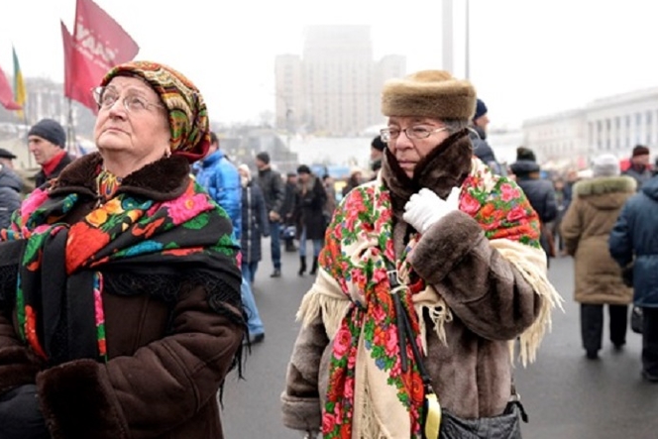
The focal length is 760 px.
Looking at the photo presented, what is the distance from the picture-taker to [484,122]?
17.9 ft

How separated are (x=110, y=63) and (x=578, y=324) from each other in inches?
217

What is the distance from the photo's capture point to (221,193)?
19.8 feet

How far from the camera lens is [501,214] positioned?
234cm

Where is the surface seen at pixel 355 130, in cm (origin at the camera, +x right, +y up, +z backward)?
(264, 899, -7674)

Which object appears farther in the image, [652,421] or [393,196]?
[652,421]

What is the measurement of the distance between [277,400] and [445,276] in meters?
3.50

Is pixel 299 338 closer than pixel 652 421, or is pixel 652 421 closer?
pixel 299 338

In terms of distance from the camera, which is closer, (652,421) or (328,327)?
(328,327)

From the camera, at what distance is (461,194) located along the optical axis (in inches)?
92.8

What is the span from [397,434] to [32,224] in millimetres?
1163

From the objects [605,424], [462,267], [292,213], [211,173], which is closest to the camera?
[462,267]

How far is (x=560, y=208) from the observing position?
1865 cm

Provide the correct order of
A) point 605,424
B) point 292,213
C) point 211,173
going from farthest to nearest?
point 292,213, point 211,173, point 605,424

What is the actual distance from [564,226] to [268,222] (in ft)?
18.6

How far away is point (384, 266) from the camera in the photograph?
229 centimetres

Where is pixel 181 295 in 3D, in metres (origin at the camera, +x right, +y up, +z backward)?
(-0.37, -0.19, -1.90)

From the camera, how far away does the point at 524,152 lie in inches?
339

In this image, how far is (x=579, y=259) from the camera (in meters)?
6.77

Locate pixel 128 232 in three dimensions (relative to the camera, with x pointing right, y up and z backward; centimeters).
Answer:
(-49, -3, -184)

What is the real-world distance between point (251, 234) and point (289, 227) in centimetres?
627

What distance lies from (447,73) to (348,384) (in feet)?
3.41

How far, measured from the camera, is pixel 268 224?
37.8ft
